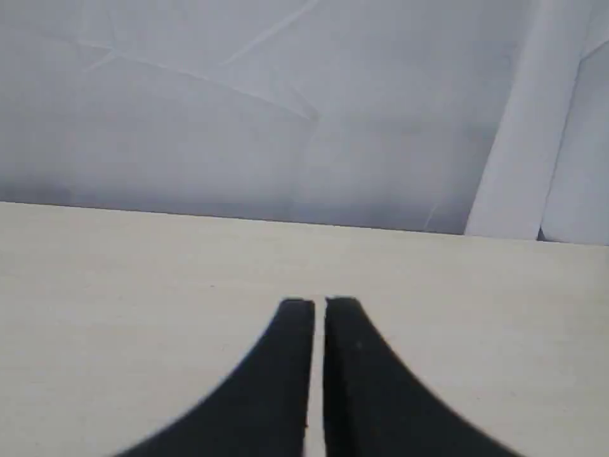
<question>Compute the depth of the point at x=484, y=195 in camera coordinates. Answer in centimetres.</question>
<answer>76.0 cm from the camera.</answer>
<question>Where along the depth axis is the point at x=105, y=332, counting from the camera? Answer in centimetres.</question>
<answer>The point at x=105, y=332 sits about 47.9 cm away.</answer>
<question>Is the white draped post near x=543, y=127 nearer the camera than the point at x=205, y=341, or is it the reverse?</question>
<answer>The point at x=205, y=341.</answer>
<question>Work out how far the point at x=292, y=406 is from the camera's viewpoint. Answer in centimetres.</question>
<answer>It's about 7.5 cm away.</answer>
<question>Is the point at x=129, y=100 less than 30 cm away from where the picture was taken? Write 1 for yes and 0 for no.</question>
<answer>0</answer>
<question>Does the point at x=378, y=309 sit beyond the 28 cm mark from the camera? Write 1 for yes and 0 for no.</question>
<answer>1</answer>
